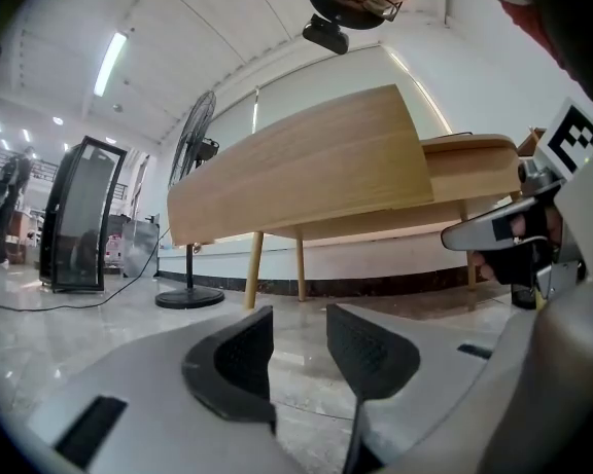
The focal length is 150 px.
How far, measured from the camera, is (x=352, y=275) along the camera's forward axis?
77.6 centimetres

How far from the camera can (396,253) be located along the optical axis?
27.40 inches

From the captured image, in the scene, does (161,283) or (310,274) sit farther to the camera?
(161,283)

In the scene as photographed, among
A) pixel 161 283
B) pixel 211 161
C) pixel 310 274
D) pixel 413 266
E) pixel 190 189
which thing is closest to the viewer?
pixel 211 161

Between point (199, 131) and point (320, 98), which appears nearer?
point (199, 131)

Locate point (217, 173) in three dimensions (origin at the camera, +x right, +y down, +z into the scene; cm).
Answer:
(-10.7, -8.6, 18.7)

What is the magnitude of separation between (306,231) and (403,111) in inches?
18.56

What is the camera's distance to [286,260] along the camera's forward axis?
95.0cm

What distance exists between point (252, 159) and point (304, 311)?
2.106ft

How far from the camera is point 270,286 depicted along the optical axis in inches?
38.62

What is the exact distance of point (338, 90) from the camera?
3.685ft

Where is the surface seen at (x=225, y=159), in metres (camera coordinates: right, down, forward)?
(-0.092, -0.101, 0.179)

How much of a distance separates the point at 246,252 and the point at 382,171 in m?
1.089

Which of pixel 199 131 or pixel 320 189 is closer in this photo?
pixel 320 189

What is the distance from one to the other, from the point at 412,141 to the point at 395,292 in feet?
2.570

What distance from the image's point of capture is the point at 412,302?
0.539 metres

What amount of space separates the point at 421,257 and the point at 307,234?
580mm

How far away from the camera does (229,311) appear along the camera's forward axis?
25.98 inches

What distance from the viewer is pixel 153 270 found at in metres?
1.819

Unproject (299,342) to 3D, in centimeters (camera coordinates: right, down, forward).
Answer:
(0.7, 29.3, 38.3)

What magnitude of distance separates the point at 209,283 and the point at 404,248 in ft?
4.879

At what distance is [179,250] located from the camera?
5.221 feet

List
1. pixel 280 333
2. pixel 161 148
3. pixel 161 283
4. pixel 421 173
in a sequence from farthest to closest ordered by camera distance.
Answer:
pixel 161 148, pixel 161 283, pixel 280 333, pixel 421 173
